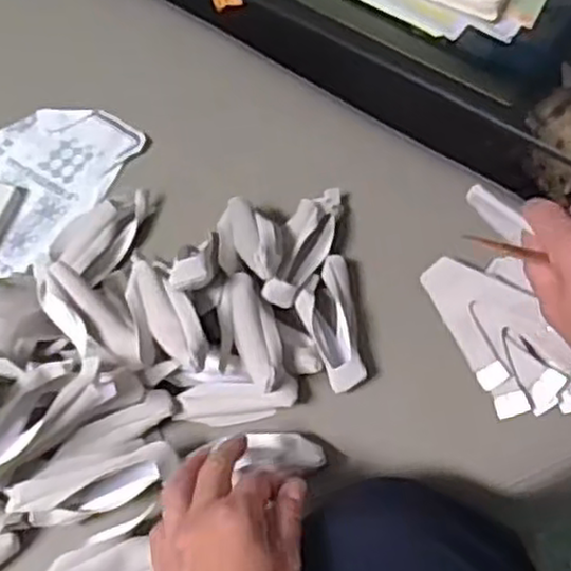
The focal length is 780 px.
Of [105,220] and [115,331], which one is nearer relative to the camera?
[115,331]

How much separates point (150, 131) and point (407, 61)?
0.557m

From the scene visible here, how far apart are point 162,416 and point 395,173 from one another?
281 millimetres

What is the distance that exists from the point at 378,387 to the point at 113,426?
187 mm

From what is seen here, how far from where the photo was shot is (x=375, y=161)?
67.1 cm

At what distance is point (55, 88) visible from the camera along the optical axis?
29.93 inches

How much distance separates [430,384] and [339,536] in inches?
6.50

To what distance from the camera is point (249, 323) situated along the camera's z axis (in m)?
0.557

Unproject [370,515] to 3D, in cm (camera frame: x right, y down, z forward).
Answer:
(5.0, 13.3, 44.5)

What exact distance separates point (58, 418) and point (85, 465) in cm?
4.9

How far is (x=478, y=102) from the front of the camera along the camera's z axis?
111.3 cm

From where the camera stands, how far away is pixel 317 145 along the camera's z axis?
2.258 ft

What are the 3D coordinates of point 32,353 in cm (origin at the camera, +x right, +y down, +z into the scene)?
(-17.4, 4.8, 56.9)

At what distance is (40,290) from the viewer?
1.816 feet

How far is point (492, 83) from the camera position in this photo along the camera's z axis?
112.1cm

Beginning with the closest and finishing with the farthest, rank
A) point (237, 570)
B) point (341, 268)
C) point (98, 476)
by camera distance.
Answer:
point (237, 570) → point (98, 476) → point (341, 268)

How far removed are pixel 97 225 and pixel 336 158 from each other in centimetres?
20.6

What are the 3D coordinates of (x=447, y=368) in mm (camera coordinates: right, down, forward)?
(122, 62, 571)

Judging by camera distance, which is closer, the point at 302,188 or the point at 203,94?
the point at 302,188

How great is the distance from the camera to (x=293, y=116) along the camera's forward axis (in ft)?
2.330

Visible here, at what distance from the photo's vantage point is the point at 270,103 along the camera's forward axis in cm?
72.0

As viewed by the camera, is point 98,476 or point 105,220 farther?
point 105,220

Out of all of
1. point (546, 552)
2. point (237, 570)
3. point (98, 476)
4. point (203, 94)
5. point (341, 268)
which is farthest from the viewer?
point (546, 552)
